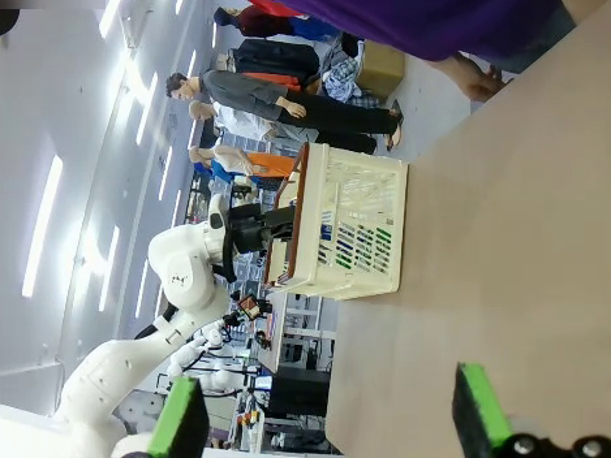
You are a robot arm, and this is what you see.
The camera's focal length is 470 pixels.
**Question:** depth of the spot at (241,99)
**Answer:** 129.2 inches.

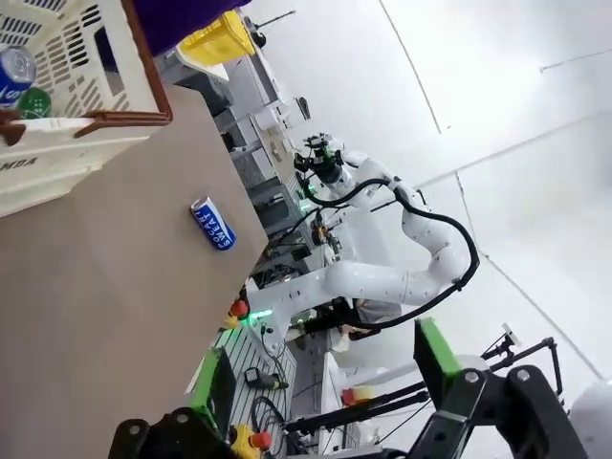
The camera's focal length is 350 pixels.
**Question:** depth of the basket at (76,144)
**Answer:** 9.8 inches.

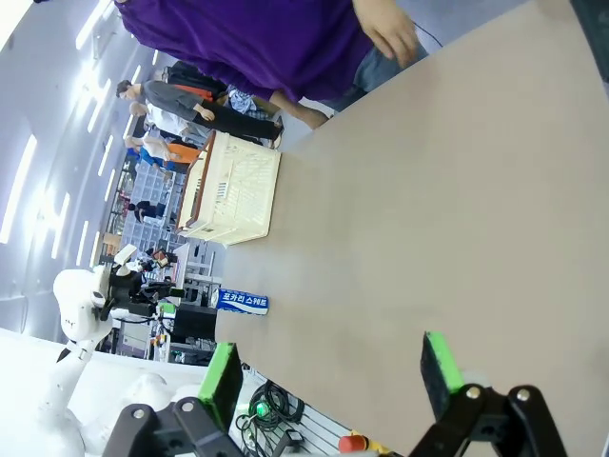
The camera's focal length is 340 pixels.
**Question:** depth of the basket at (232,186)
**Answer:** 34.7 inches.

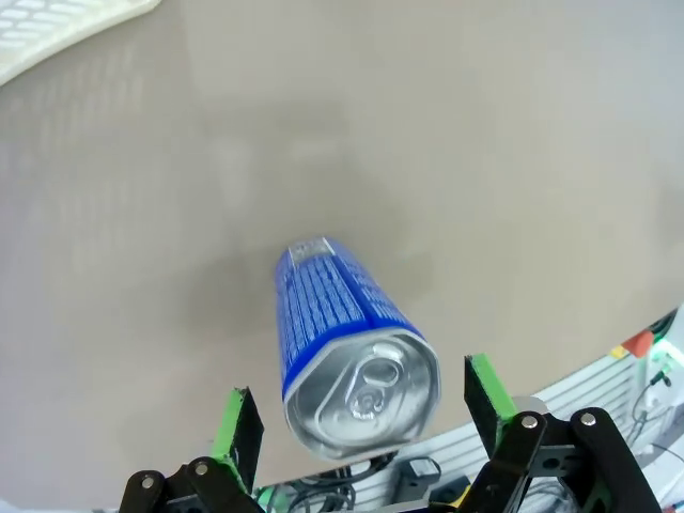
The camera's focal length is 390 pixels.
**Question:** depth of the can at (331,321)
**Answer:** 4.8 inches.

